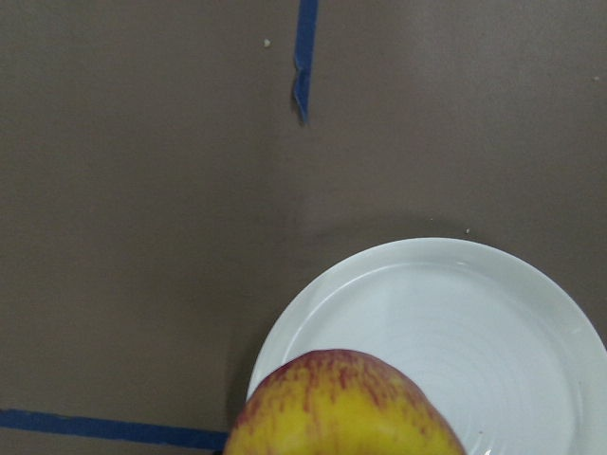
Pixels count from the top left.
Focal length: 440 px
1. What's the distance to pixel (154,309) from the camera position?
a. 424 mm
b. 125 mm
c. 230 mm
c
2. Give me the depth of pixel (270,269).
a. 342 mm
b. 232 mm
b
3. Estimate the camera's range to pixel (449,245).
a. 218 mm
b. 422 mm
a
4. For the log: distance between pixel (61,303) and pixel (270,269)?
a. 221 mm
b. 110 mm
b
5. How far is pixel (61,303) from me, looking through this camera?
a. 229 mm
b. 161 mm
a
